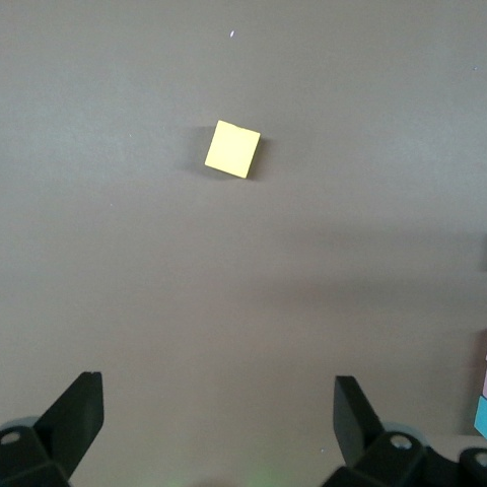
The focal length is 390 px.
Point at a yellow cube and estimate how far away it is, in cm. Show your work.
Pixel: (234, 144)
Edge pixels: (224, 172), (239, 127)
Apparent size = √((239 - 224)² + (172 - 127)²) = 47 px
Actual size ≈ 6.3 cm
Distance = focal length × actual size / apparent size = 390 × 6.3 / 47 = 52.3 cm
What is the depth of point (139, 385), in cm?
64.9
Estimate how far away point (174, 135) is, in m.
0.582
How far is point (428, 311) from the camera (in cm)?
63.9
